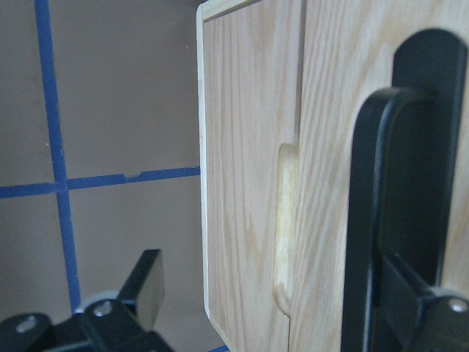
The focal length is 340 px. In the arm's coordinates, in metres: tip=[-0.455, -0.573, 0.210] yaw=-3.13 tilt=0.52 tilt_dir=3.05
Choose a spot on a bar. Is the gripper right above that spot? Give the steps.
Bar: pixel (399, 206)
Going straight down, the gripper lands at: (151, 168)
Offset right in the image ≈ 0.045 m
Offset up in the image ≈ 0.027 m, ignoring height (the point only appears below the landing spot because of the viewpoint)
Image right, in the arm's axes = (cos(yaw), sin(yaw)) = (cos(-3.13), sin(-3.13)) = (-1.000, -0.012)
Image up, in the arm's axes = (-sin(yaw), cos(yaw)) = (0.012, -1.000)
Move = offset right * image right + offset up * image up = 0.045 * (-1.000, -0.012) + 0.027 * (0.012, -1.000) = (-0.045, -0.028) m
New position = tip + move = (-0.455, -0.573) + (-0.045, -0.028) = (-0.500, -0.601) m
Distance to move = sqrt((-0.045)^2 + (-0.028)^2) = 0.053 m
Lined up (within 0.02 m)? 0.053 >= 0.02, so no
